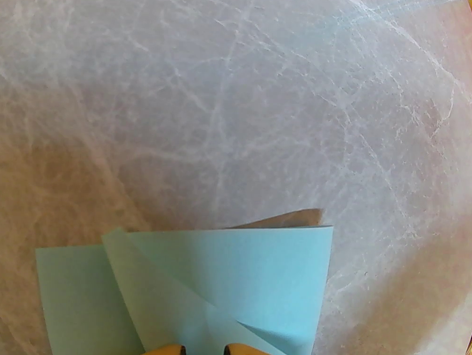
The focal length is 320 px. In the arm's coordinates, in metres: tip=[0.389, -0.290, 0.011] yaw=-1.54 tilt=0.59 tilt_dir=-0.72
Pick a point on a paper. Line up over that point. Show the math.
Paper: pixel (201, 290)
Spot straight below the gripper: (177, 339)
Offset right in the image ≈ 0.007 m
Offset up in the image ≈ 0.016 m
Image right, in the arm's axes = (cos(yaw), sin(yaw)) = (cos(-1.54), sin(-1.54)) = (0.031, -1.000)
Image up, in the arm's axes = (-sin(yaw), cos(yaw)) = (1.000, 0.031)
Move = offset right × image right + offset up × image up = 0.007 × (0.031, -1.000) + 0.016 × (1.000, 0.031) = (0.016, -0.007) m
New position = tip + move = (0.389, -0.290) + (0.016, -0.007) = (0.405, -0.297) m
Length of the move = √(0.016² + (-0.007)²) = 0.017 m
Lined up to begin with (within 0.02 m)? 0.017 < 0.02, so yes
